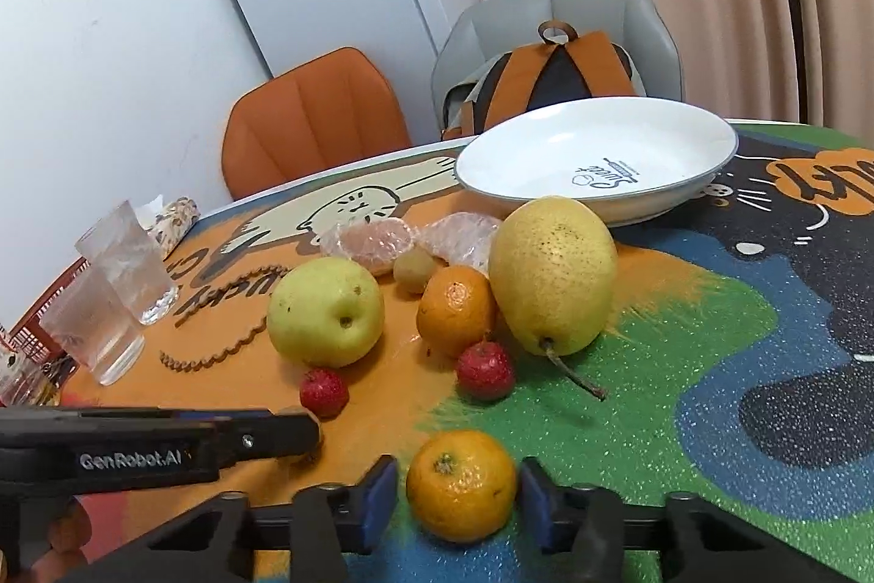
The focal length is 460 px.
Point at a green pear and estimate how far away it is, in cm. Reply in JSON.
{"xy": [327, 310], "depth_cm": 20.9}
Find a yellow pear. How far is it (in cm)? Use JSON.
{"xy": [554, 255], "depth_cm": 17.8}
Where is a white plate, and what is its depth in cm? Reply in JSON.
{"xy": [632, 159], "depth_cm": 31.4}
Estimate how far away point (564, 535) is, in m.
0.10
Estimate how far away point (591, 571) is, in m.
0.07
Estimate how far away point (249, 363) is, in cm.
28.7
